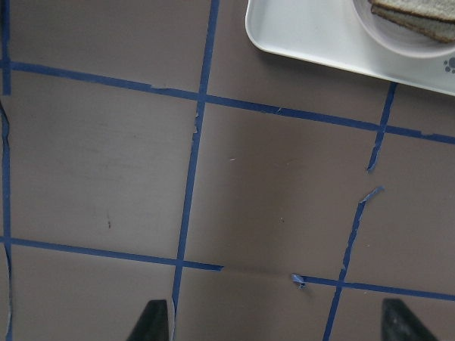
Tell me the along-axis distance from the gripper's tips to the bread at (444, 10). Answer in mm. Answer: 269
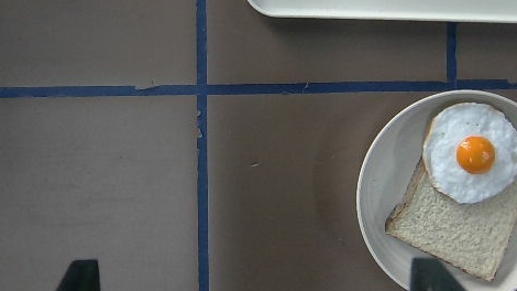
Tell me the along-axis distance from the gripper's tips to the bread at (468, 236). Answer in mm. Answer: 306
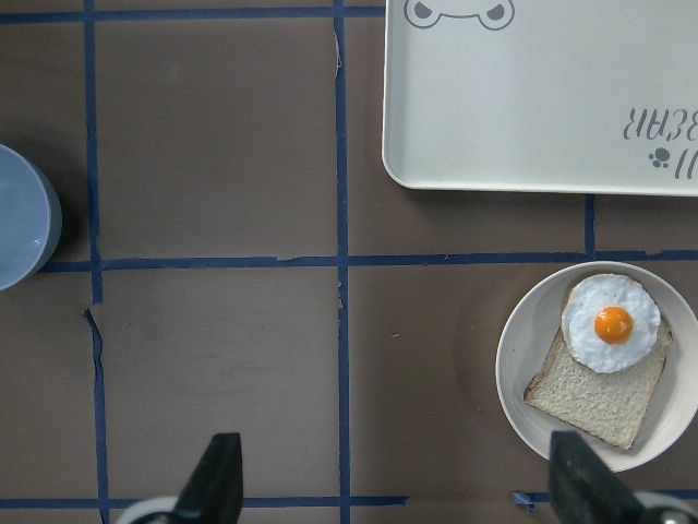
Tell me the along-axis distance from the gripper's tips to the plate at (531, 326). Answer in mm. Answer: 327
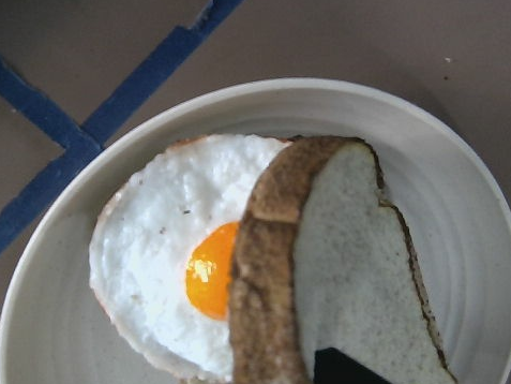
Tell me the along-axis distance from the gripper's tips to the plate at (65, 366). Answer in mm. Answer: 20
